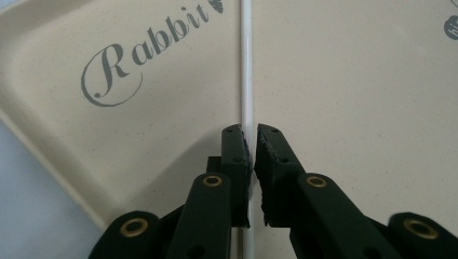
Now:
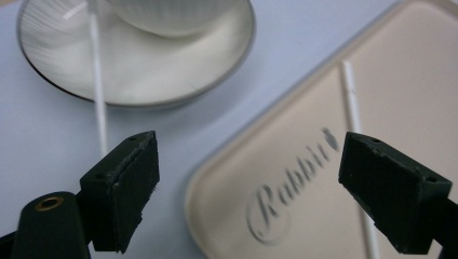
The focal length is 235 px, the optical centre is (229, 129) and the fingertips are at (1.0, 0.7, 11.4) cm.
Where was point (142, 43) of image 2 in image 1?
out of view
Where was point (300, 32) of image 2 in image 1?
out of view
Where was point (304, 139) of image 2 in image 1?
[181, 0]
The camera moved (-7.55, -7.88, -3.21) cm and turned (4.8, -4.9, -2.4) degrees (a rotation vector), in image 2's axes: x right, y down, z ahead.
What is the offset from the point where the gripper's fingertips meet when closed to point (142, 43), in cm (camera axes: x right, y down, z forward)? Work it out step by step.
Same point in image 1: out of view, so can't triangulate
Depth by eye ≈ 20.8 cm
Right of the camera = (x − centre x) × depth / focal length = (142 − 229) × 20.8 / 235 = -7.7 cm
Down from the camera = (y − centre y) × depth / focal length = (43 − 129) × 20.8 / 235 = -7.6 cm
Offset = (right, down, depth) − fingertips = (-7.7, -7.6, 20.8) − (1.0, 0.7, 11.4) = (-8.7, -8.3, 9.4) cm
Between the fingers? no
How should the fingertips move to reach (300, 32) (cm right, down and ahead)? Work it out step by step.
Same point in image 1: out of view, so can't triangulate
Depth by eye ≈ 24.6 cm
Right of the camera = (x − centre x) × depth / focal length = (300 − 229) × 24.6 / 235 = 7.4 cm
Down from the camera = (y − centre y) × depth / focal length = (32 − 129) × 24.6 / 235 = -10.2 cm
Offset = (right, down, depth) − fingertips = (7.4, -10.2, 24.6) − (1.0, 0.7, 11.4) = (6.4, -10.9, 13.2) cm
Between the fingers? no
